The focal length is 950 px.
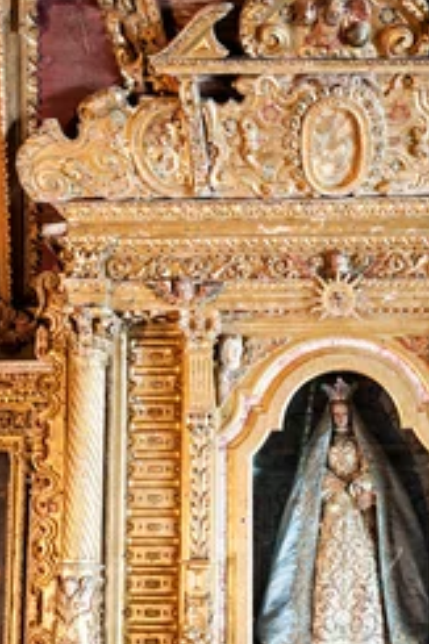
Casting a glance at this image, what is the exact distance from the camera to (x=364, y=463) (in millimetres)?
4815

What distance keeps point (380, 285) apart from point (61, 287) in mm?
1615

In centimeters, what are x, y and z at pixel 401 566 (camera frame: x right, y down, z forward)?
(94, 123, 462)

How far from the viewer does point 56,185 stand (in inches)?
197

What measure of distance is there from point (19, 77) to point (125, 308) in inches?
50.4

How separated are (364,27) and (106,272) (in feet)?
5.60

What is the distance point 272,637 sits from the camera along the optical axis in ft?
15.0

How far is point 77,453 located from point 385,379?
1597 millimetres

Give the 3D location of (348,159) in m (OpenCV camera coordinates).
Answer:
(0.67, -0.78, 4.81)

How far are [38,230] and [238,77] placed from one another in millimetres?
1397

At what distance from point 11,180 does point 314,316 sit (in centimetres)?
181

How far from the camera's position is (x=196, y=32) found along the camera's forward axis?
4889 mm

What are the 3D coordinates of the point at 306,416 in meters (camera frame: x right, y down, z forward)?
(0.48, 0.50, 4.96)

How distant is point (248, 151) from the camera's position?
4891 millimetres

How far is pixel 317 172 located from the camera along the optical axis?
4816 mm

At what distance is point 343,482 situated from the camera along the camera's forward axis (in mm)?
4802

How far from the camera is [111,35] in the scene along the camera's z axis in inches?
201

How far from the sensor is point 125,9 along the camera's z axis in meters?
5.05
